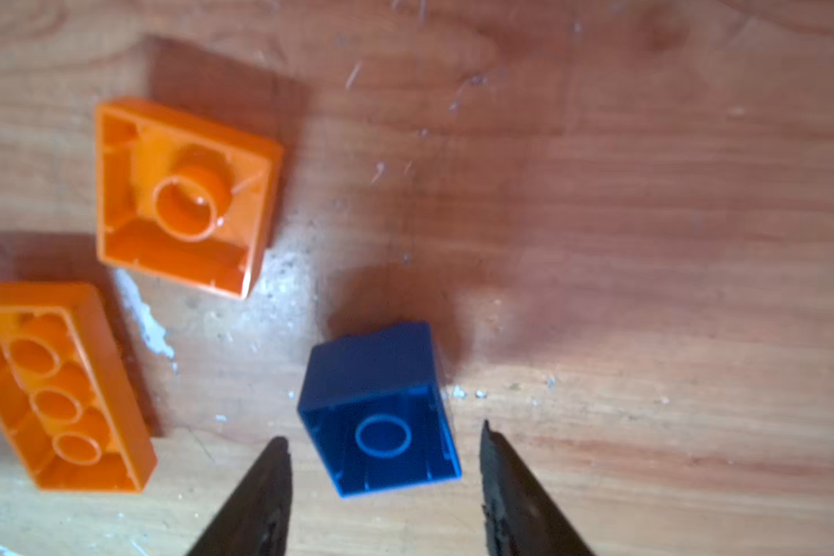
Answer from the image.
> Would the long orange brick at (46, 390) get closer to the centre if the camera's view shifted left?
yes
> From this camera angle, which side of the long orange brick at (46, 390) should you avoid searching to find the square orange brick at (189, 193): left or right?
left
